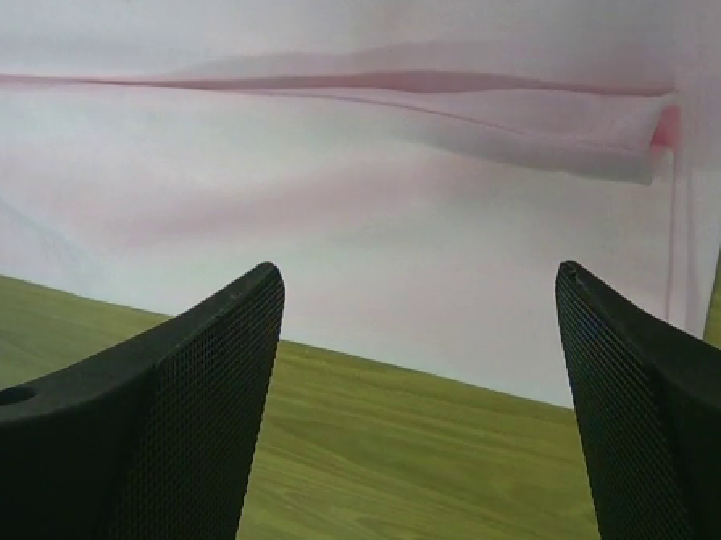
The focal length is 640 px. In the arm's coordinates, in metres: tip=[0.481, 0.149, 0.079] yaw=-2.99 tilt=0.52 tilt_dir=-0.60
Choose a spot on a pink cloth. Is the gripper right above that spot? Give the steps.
Pink cloth: at (410, 50)
Spot straight below the gripper: (492, 169)
Gap right in the image ≈ -0.026 m
Gap up in the image ≈ 0.035 m
Image right, in the arm's axes = (cos(yaw), sin(yaw)) = (cos(-2.99), sin(-2.99)) = (-0.989, -0.151)
Image up, in the arm's axes = (-sin(yaw), cos(yaw)) = (0.151, -0.989)
Move = gap right · image right + gap up · image up = -0.026 · (-0.989, -0.151) + 0.035 · (0.151, -0.989) = (0.031, -0.031) m
New position = tip + move = (0.481, 0.149) + (0.031, -0.031) = (0.512, 0.118) m
Distance to move = √(0.031² + (-0.031)²) = 0.044 m
Lined up (within 0.02 m)? 0.044 ≥ 0.02, so no
